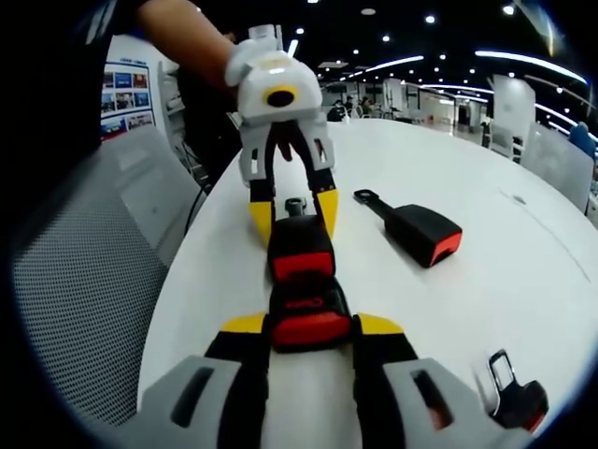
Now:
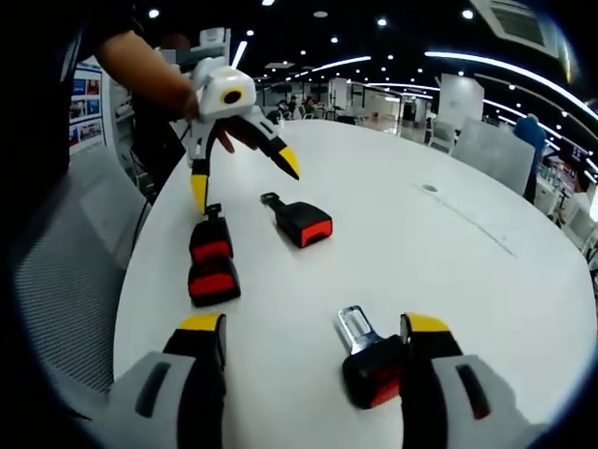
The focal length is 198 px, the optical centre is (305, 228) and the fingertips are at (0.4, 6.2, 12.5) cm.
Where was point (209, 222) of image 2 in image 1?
[293, 221]
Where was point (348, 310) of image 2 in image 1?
[495, 356]
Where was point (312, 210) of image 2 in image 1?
[438, 218]
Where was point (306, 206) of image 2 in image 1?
[427, 212]
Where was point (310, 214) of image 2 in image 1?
[439, 224]
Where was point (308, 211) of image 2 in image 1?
[435, 220]
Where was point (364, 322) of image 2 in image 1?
[509, 370]
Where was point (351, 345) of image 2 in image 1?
[494, 399]
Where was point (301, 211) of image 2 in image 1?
[427, 220]
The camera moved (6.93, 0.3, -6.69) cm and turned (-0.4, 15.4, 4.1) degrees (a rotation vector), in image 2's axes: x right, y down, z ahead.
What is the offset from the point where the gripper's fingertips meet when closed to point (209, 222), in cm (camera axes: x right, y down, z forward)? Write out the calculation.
Match in image 1: (293, 221)
Lens distortion: too large to triangulate
Estimated depth: about 23.7 cm
Right of the camera: about -12.6 cm
Down from the camera: about -0.9 cm
From the fingertips = (right, down, depth) - fingertips = (-12.6, -0.9, 23.7) - (0.4, 6.2, 12.5) = (-13.0, -7.1, 11.2) cm
Between the fingers? no
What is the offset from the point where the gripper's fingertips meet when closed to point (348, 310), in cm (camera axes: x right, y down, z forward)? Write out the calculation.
Match in image 1: (495, 356)
Lens distortion: too large to triangulate
Estimated depth: about 15.7 cm
Right of the camera: about 3.6 cm
Down from the camera: about 7.0 cm
From the fingertips = (right, down, depth) - fingertips = (3.6, 7.0, 15.7) - (0.4, 6.2, 12.5) = (3.2, 0.8, 3.2) cm
Between the fingers? no
